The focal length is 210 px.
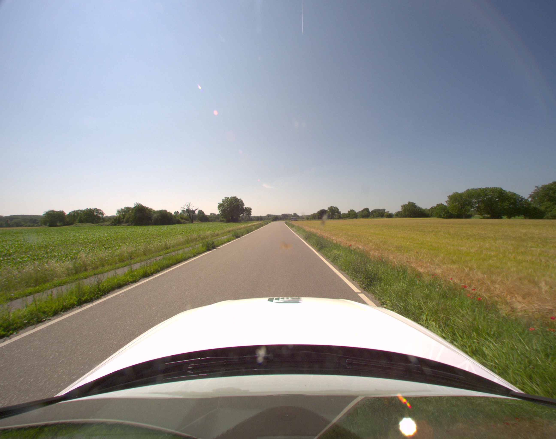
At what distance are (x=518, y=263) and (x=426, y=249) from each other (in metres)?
3.62

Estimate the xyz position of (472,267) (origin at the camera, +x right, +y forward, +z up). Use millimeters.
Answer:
(5892, 6444, -1511)

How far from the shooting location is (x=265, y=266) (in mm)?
6894

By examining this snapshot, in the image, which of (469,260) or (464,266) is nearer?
(464,266)

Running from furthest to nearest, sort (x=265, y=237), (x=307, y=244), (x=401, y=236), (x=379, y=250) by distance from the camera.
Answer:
(x=401, y=236), (x=265, y=237), (x=307, y=244), (x=379, y=250)

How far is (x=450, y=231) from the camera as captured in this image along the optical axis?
22489 mm

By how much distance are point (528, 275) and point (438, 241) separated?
10.5 metres

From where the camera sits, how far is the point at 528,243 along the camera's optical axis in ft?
40.3

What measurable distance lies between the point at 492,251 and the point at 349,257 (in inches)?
349

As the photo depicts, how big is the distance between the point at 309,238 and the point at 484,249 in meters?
9.62

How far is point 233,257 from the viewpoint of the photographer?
8.84 metres

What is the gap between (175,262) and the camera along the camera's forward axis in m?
7.93

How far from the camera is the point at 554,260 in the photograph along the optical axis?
761 centimetres

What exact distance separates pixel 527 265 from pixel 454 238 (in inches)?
405

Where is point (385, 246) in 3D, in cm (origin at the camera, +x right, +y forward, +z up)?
(580, 1164, -154)

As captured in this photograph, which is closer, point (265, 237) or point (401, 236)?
point (265, 237)

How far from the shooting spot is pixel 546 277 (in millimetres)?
5293

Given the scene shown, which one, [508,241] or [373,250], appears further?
[508,241]

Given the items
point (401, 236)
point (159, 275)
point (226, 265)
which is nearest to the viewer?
point (159, 275)

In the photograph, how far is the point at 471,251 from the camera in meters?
10.6

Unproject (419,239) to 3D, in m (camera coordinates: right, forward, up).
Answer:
(11.25, 17.00, -1.71)

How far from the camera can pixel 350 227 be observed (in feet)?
127

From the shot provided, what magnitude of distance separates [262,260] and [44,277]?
26.5ft
